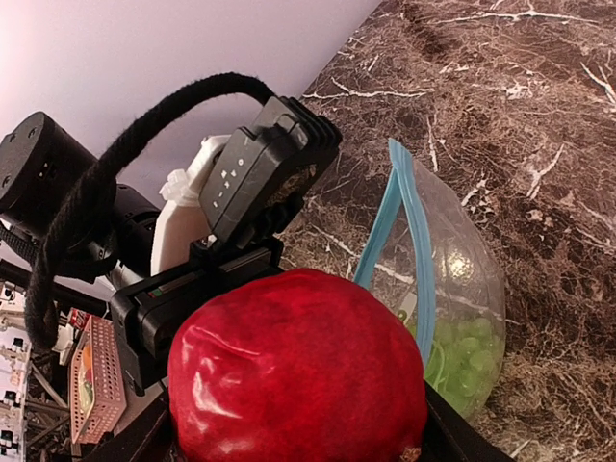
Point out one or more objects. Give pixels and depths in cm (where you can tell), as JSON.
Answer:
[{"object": "round red fruit", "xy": [298, 371], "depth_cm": 6.2}, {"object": "teal-blue zipper", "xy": [418, 229]}]

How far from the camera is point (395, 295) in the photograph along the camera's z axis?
31.5 centimetres

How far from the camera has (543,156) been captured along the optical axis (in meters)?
0.254

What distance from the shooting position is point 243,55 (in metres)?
0.568

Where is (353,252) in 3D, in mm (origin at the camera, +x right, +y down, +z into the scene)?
(62, 24, 372)

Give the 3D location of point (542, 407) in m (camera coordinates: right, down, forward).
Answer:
(0.186, 0.135, 0.179)

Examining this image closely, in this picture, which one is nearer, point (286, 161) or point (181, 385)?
point (181, 385)

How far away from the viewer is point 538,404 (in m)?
0.182

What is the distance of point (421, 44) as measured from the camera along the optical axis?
1.435ft

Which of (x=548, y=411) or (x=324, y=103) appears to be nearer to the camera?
(x=548, y=411)

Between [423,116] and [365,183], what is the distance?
11.6 centimetres

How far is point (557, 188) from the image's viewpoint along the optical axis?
0.236 m

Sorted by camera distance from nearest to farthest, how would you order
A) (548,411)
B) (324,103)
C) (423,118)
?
(548,411)
(423,118)
(324,103)

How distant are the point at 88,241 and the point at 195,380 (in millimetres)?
135

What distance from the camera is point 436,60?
15.79 inches

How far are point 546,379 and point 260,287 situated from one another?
0.248 meters

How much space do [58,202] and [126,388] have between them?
0.679 meters

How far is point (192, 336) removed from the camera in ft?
0.226
